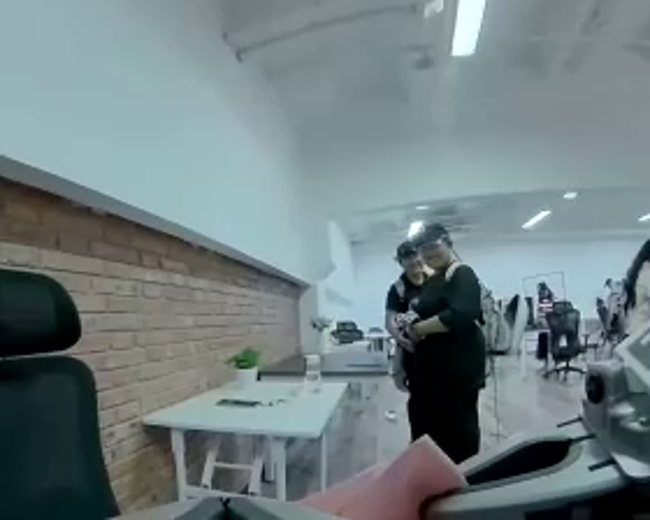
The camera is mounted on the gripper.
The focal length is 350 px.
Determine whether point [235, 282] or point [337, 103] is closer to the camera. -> Point [235, 282].
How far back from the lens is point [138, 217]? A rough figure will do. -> 108 cm.
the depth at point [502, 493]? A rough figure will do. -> 15 cm.
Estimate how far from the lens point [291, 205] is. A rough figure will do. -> 300 cm.
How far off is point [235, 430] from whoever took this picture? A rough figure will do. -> 100 cm.
